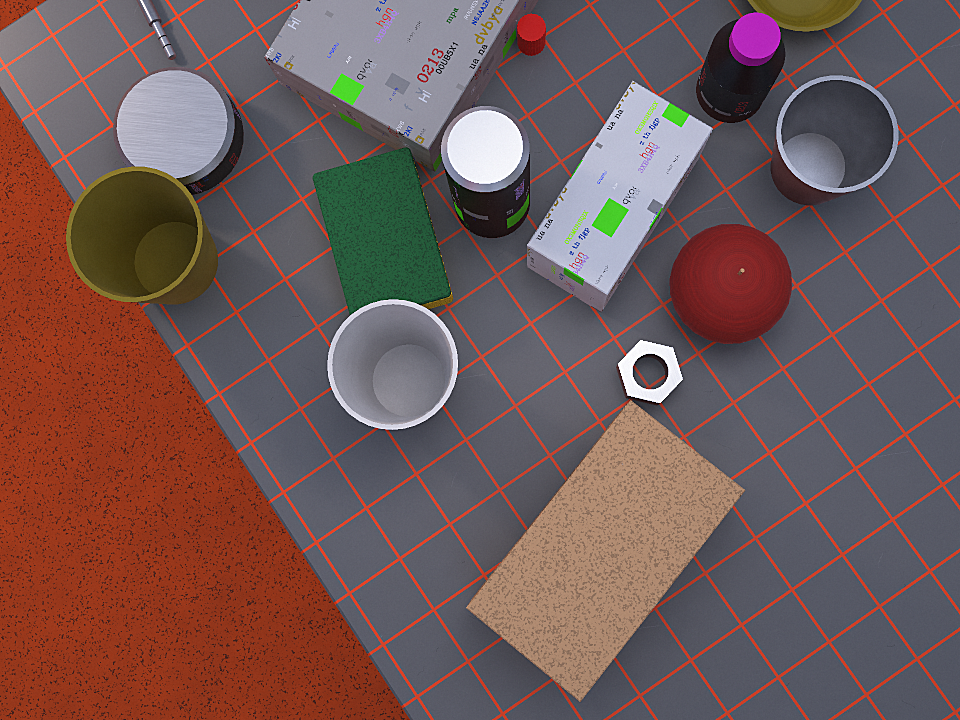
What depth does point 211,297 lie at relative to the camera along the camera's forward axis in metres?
0.853

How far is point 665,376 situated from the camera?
831 millimetres

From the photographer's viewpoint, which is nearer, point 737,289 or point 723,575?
point 737,289

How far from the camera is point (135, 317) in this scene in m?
1.485

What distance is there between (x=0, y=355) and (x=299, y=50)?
843mm

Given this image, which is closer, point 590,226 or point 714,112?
point 590,226

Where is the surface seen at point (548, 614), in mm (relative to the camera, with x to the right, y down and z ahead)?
(41, 154, 732)

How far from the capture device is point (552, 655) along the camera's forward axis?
72.9 centimetres

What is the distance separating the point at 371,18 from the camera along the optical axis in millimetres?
815

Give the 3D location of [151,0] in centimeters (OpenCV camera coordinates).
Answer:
(-23.7, -26.0, 87.6)

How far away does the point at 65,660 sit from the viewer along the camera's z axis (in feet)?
4.721

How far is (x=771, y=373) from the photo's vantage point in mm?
830

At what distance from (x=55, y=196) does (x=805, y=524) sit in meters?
1.064

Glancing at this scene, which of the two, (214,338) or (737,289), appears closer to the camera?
(737,289)

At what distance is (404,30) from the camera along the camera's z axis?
81.3 centimetres

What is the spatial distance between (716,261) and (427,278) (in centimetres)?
19.2
